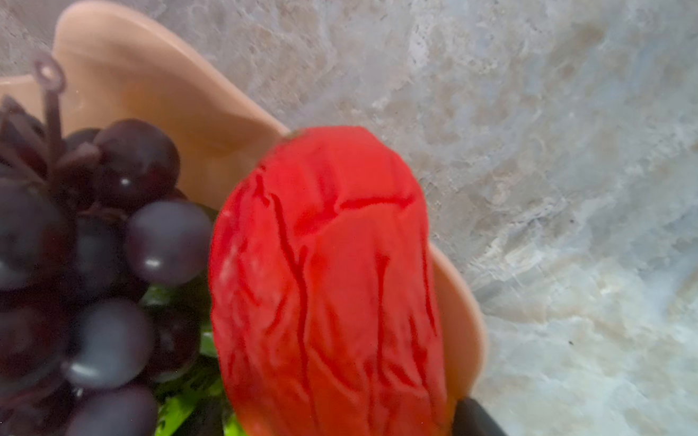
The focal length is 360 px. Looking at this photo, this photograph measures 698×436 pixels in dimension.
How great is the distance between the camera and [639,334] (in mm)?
139

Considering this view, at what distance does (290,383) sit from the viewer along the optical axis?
68 mm

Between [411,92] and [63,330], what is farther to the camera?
[411,92]

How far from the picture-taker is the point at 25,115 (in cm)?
7.4

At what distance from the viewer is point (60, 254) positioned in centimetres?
6.2

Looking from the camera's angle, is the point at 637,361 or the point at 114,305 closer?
the point at 114,305

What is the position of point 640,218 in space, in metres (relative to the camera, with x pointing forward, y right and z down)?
(0.129, 0.102, 0.000)

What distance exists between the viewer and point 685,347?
13.7cm

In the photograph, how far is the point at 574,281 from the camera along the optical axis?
139 mm

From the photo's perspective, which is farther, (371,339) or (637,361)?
(637,361)

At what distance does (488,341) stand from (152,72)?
0.490 feet

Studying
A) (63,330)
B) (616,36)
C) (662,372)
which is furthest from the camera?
(662,372)

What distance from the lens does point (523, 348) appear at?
0.491 feet

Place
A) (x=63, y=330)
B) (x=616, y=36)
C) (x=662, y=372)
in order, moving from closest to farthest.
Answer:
(x=63, y=330) → (x=616, y=36) → (x=662, y=372)

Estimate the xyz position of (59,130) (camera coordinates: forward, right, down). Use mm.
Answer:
(71, -59, -17)

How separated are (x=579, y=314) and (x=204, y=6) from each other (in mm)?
186

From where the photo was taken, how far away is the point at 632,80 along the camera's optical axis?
0.391 feet

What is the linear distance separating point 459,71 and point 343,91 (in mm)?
43

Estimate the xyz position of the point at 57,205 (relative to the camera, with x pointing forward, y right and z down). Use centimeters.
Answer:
(6.1, -5.2, -0.2)

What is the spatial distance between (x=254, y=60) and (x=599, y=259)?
0.491 feet

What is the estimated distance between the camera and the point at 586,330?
14.3 cm

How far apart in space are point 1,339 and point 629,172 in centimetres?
17.2

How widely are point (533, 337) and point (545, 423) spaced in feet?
0.129
